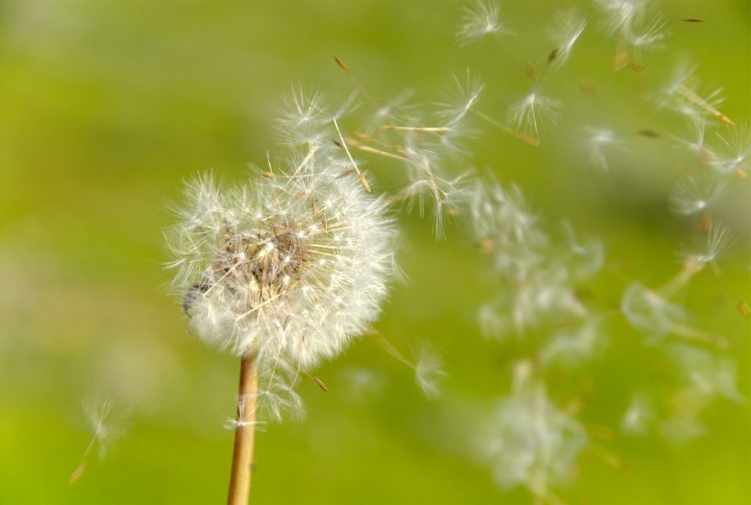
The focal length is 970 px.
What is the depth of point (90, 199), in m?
0.28
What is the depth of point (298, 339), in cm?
19.0
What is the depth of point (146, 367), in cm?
27.0
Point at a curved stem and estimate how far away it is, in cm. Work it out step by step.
Location: (244, 433)
Endpoints: (238, 503), (252, 355)
Apparent size = √((252 − 238)² + (503 − 355)²) = 149 px
Real size ≈ 2.8 cm
Depth = focal length × real size / apparent size = 970 × 2.8 / 149 = 18.2 cm
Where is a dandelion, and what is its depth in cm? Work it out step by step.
Location: (279, 278)
Endpoints: (232, 500), (317, 106)
Apparent size = √((317 − 232)² + (500 − 106)²) = 403 px
Real size ≈ 7.9 cm
Depth = focal length × real size / apparent size = 970 × 7.9 / 403 = 19.0 cm
